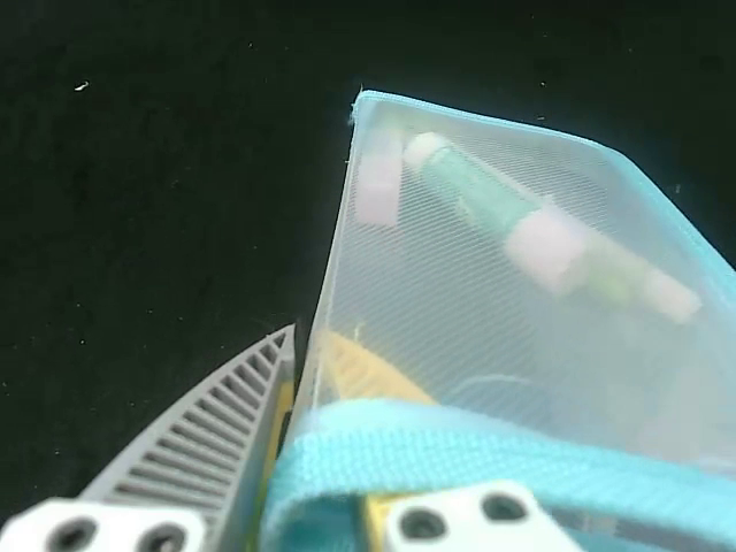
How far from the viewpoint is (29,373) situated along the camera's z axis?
26.3 cm

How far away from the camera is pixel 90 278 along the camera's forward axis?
27.8cm

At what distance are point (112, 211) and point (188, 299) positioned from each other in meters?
0.065

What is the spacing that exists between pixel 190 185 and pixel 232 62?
0.084 metres

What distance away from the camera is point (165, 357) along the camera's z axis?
10.79 inches

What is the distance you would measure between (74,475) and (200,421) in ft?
0.673

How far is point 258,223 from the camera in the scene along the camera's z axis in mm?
296

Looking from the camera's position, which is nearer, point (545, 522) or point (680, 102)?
point (545, 522)

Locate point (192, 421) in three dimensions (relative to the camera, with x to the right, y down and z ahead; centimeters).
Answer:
(-3.1, 2.9, 10.0)

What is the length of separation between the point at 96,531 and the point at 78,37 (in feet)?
1.059

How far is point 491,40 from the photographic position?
0.346 m

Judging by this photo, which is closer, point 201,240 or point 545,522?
point 545,522

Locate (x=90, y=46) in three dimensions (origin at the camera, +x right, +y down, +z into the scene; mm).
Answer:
(-156, -132, 310)

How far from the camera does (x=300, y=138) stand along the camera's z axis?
0.312 meters

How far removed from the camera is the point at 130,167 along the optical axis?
295 mm

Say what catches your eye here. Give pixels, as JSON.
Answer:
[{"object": "green-and-white tube", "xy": [507, 213]}, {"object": "pale pink block", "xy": [377, 189]}]

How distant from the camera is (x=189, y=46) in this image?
319 millimetres

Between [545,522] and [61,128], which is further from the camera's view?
[61,128]
